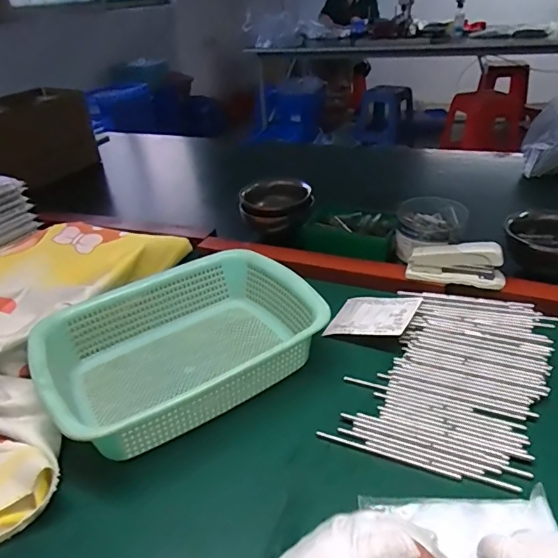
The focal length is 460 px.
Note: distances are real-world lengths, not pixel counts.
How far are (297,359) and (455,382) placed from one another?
17.0 centimetres

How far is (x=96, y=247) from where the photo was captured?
2.390 feet

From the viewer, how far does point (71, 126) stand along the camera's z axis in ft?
3.799

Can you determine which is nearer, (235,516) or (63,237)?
(235,516)

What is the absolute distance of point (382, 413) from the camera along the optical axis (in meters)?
0.478

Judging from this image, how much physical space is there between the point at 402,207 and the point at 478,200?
483mm

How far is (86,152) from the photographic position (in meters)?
1.239

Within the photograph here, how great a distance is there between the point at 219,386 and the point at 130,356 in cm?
18.4

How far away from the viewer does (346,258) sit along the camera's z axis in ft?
2.386

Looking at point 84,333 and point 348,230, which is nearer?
point 84,333

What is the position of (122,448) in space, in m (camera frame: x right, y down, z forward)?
(-0.145, 0.157, 0.431)

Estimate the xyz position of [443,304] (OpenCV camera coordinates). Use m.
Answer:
(0.209, 0.032, 0.590)

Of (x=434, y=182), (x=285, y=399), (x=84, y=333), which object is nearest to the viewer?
(x=285, y=399)

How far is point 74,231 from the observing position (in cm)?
75.2

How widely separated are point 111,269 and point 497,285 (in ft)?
1.711

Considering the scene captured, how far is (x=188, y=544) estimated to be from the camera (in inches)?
15.70

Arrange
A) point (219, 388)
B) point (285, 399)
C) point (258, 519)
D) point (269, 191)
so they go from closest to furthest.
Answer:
1. point (258, 519)
2. point (219, 388)
3. point (285, 399)
4. point (269, 191)

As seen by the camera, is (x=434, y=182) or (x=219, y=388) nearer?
(x=219, y=388)

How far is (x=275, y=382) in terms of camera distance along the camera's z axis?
0.517 meters

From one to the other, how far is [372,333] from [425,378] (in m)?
0.083

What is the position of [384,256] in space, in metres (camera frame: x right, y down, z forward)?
(0.163, -0.034, 0.714)

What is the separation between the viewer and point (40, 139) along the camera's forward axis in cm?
109.5

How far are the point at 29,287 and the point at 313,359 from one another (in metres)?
0.412
